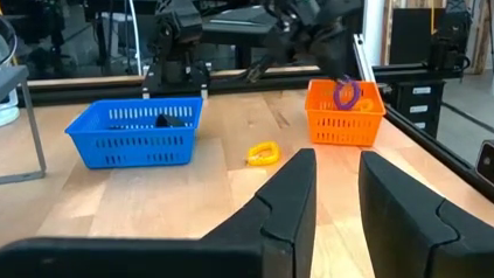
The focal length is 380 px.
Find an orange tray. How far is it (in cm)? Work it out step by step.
Pixel: (338, 126)
Edge pixels: (306, 110), (383, 115)
Size in the image = sqrt((383 - 306)^2 + (115 - 110)^2) = 77 px
Real size ≈ 10.6 cm
Distance from the camera = focal length * real size / size in the image = 380 * 10.6 / 77 = 52.3 cm
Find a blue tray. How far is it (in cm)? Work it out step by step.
Pixel: (117, 137)
Edge pixels: (70, 135), (195, 130)
Size in the image = sqrt((195 - 70)^2 + (135 - 130)^2) = 125 px
Real size ≈ 14.2 cm
Distance from the camera = focal length * real size / size in the image = 380 * 14.2 / 125 = 43.2 cm
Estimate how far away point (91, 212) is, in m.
0.383
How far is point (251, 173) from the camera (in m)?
0.456
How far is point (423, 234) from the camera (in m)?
0.062
